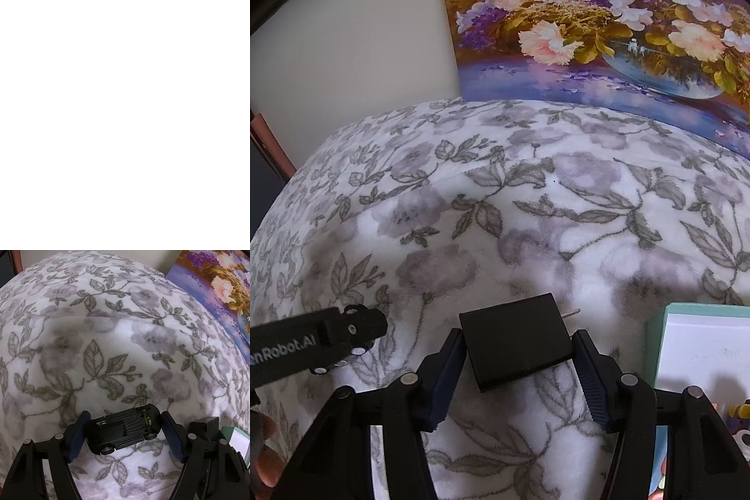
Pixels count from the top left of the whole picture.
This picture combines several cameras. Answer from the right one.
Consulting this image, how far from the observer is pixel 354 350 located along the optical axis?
0.393 ft

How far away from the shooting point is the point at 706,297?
0.376 feet

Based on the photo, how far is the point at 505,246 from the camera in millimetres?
170

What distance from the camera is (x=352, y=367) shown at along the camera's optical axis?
14.3cm

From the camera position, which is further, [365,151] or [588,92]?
[365,151]

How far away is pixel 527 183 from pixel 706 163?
21.4cm

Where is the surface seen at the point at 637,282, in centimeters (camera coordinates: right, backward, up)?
(8.9, -13.5, -2.0)

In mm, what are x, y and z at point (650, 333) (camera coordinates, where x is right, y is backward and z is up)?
(86, -109, -47)

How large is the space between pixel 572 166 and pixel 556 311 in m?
0.13

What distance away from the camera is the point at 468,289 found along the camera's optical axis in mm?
159

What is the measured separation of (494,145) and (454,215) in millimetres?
103

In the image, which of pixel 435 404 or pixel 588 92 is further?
pixel 588 92

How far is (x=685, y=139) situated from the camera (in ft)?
0.68

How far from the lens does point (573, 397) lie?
0.11 metres

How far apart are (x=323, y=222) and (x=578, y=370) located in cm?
33.1

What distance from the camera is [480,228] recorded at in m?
0.18

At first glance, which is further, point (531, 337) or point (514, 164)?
point (514, 164)
